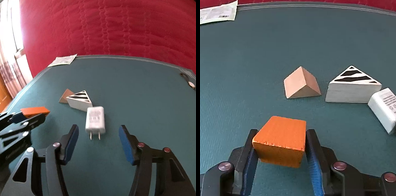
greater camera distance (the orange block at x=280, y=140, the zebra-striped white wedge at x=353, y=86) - The zebra-striped white wedge.
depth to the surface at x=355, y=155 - 14.5 cm.
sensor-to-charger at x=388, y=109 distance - 15.2 cm.
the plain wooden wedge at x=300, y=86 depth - 17.5 cm.
